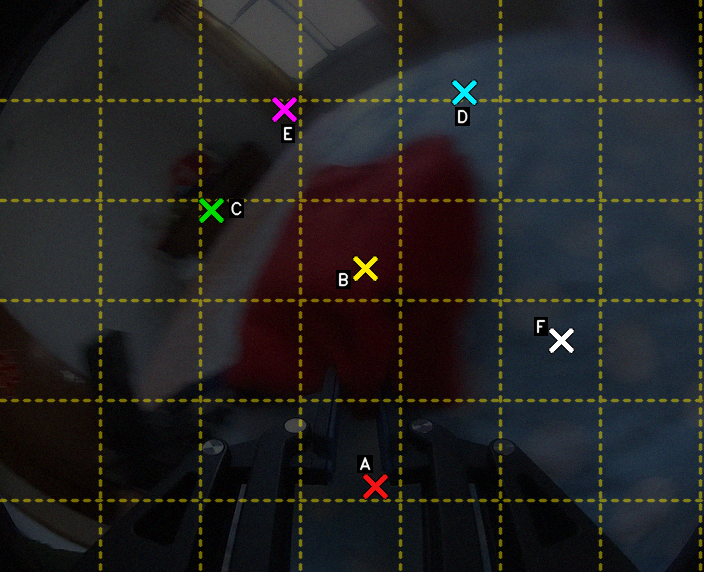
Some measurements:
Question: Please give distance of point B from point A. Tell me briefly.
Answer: About 11.0 cm.

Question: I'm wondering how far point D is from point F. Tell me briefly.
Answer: They're about 46.1 cm apart.

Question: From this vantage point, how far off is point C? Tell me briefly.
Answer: Roughly 163.7 cm from the viewpoint.

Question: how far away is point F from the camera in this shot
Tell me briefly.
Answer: 9.8 cm, roughly.

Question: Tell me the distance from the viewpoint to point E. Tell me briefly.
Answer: 171.2 cm.

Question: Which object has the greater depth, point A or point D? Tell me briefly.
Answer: I think point D.

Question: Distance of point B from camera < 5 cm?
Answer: nope

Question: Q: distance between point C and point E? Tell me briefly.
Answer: My estimate is 101.1 cm.

